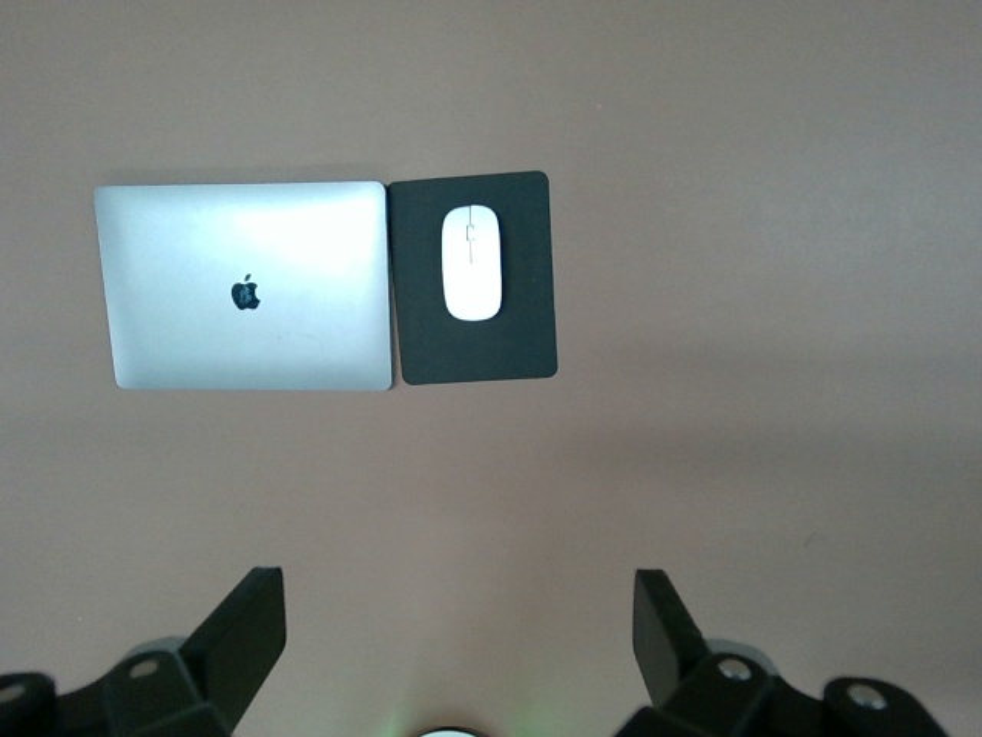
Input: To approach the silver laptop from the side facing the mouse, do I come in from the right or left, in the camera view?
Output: right
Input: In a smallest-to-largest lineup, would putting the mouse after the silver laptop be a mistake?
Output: yes
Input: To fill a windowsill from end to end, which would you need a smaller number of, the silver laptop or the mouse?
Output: the silver laptop
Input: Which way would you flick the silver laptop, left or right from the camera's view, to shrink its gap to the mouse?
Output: right
